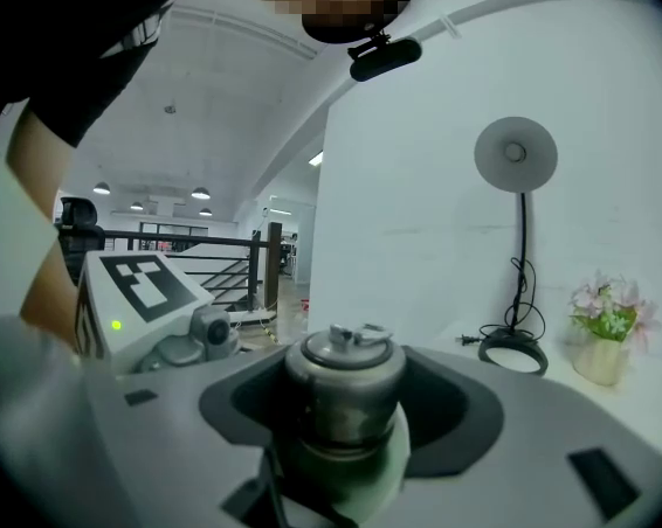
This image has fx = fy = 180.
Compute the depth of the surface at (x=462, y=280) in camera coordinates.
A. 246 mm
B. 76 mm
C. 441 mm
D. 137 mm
C
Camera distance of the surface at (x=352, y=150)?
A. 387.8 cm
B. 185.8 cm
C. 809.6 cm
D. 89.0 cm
D
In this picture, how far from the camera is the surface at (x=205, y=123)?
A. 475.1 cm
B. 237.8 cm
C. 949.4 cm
B
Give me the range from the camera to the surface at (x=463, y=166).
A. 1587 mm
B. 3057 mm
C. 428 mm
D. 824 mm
C
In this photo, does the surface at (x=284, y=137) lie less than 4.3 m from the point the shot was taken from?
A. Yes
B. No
A
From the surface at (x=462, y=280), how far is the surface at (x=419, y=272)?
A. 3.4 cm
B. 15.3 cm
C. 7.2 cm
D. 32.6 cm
B
